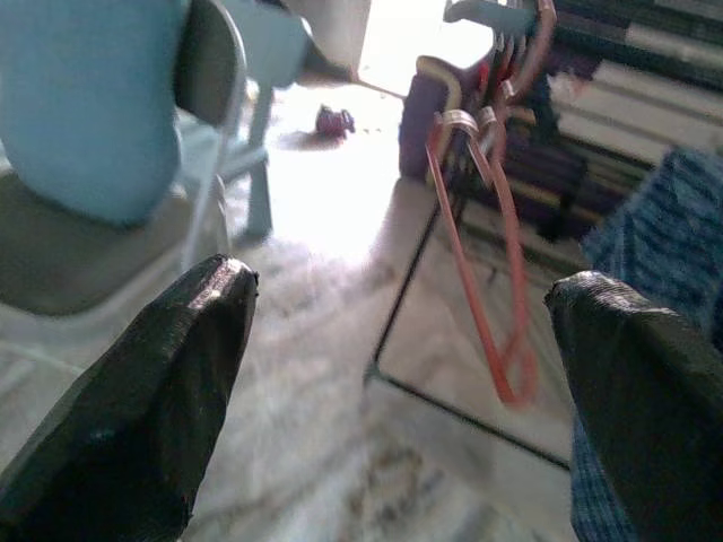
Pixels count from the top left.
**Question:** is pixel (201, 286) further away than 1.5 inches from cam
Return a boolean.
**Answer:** true

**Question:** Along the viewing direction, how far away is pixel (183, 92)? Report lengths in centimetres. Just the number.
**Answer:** 65.7

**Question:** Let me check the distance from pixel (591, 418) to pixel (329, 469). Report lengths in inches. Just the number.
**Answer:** 33.6

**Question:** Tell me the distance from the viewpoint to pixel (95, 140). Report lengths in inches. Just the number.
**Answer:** 24.8

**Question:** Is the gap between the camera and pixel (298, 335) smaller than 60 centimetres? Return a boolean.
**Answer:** false

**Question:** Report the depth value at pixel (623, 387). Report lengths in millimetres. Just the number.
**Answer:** 75

